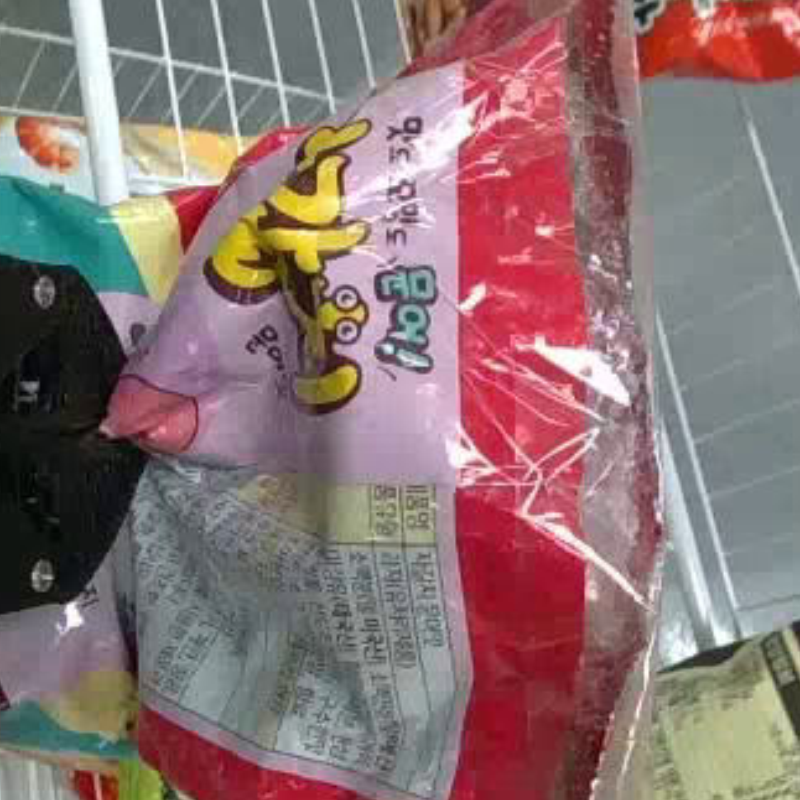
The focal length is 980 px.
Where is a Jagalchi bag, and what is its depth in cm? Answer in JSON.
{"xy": [518, 335], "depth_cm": 14.6}
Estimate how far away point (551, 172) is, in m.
0.15
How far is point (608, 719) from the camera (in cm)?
13.5
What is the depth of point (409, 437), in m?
0.14
